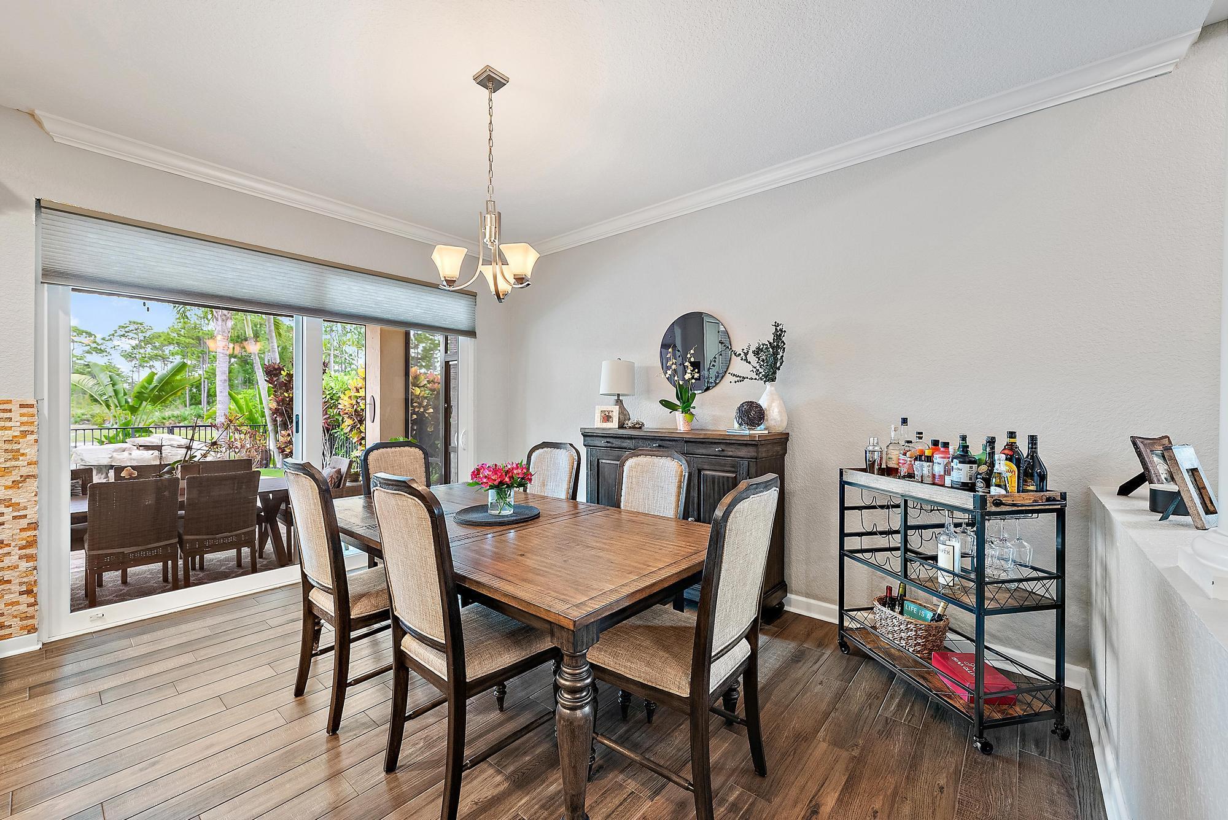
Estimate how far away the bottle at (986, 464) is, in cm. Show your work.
Edges: (990, 436), (982, 493)
Real span ≈ 23.5 cm
Span in pixels = √((990 − 982)² + (493 − 436)²) = 58 px
Focal length ≈ 480 px
Distance = focal length × real span / span in pixels = 480 × 23.5 / 58 = 194.5 cm
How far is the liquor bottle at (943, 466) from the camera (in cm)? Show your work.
Edges: (942, 441), (941, 485)
Real span ≈ 18.7 cm
Span in pixels = √((942 − 941)² + (485 − 441)²) = 44 px
Distance = focal length × real span / span in pixels = 480 × 18.7 / 44 = 204.0 cm
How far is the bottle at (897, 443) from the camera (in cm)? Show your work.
Edges: (902, 417), (890, 476)
Real span ≈ 29.8 cm
Span in pixels = √((902 − 890)² + (476 − 417)²) = 60 px
Distance = focal length × real span / span in pixels = 480 × 29.8 / 60 = 238.4 cm
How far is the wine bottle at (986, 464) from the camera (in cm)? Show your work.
Edges: (990, 435), (982, 493)
Real span ≈ 23.6 cm
Span in pixels = √((990 − 982)² + (493 − 435)²) = 59 px
Distance = focal length × real span / span in pixels = 480 × 23.6 / 59 = 192.0 cm
